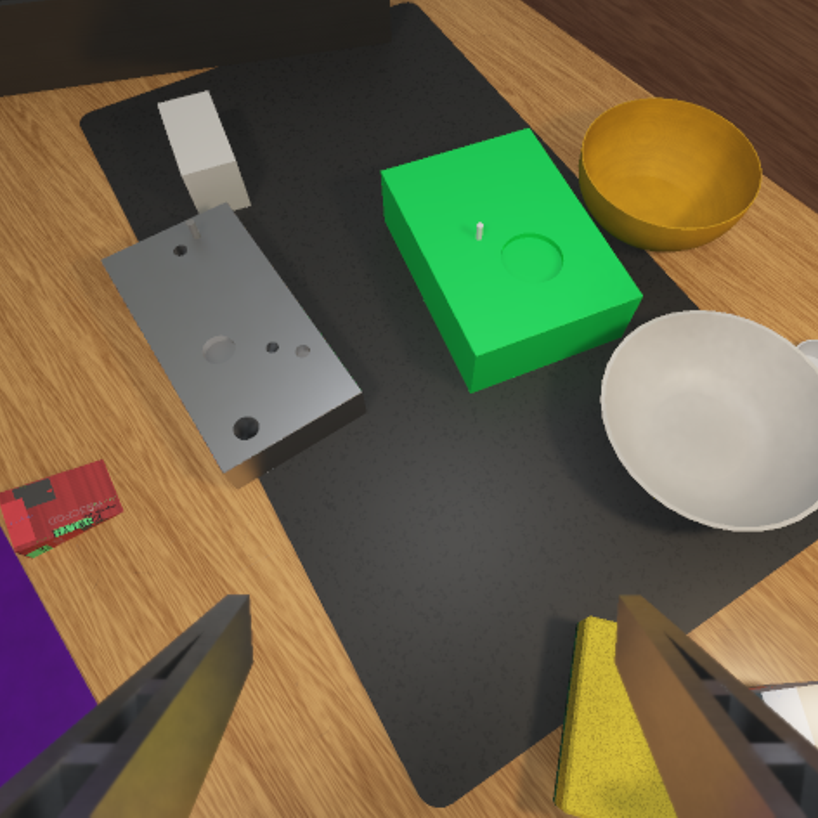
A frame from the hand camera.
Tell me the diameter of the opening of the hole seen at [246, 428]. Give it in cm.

1.8 centimetres

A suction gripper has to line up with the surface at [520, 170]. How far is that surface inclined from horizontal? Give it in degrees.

0 degrees

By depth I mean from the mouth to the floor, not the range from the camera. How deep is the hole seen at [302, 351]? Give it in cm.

0.8 centimetres

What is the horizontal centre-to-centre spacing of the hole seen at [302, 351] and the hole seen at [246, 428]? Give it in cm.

7.0 centimetres

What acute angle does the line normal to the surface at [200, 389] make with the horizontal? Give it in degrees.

90 degrees

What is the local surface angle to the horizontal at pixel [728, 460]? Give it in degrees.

0 degrees

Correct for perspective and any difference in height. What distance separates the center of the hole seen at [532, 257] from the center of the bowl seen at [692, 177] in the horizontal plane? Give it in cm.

15.7 centimetres

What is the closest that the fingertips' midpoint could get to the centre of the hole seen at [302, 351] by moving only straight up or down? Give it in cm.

24.1 centimetres

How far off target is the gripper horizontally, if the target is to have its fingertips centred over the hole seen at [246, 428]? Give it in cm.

20.4 centimetres

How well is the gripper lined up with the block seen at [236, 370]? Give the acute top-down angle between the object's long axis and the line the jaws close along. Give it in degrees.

55 degrees

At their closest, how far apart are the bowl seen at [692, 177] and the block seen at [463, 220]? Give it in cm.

1.7 centimetres

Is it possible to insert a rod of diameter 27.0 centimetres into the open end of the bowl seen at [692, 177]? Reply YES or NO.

NO

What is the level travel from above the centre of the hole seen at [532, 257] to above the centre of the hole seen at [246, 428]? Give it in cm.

24.1 centimetres

